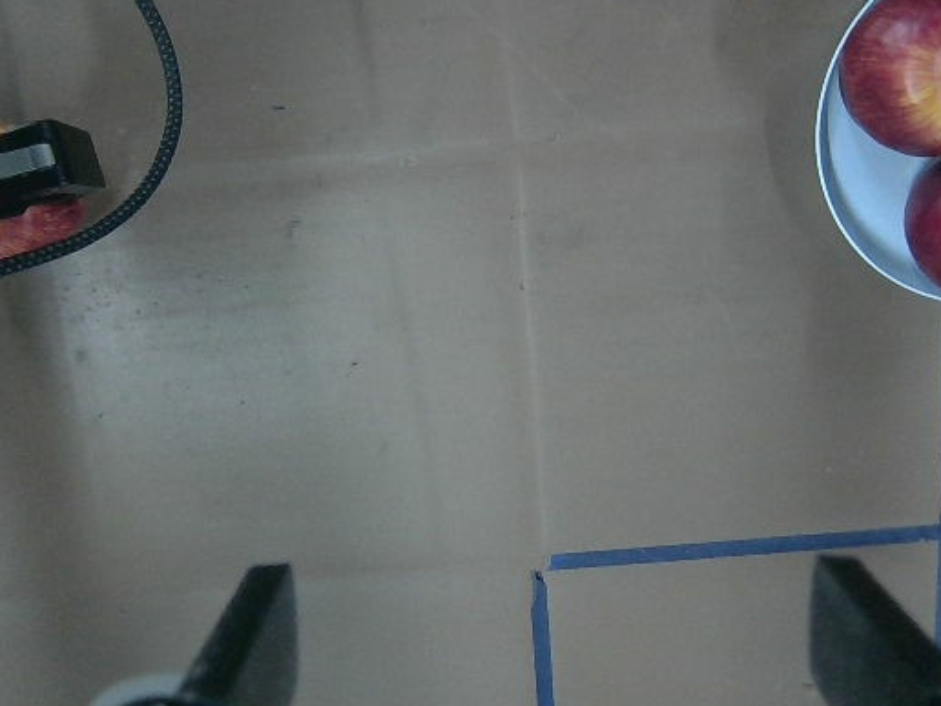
> How far in the gripper's pointing direction does the plate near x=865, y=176 lie beyond the fingertips, in m?
0.287m along the approach axis.
> gripper has to go right for the plate?
Yes.
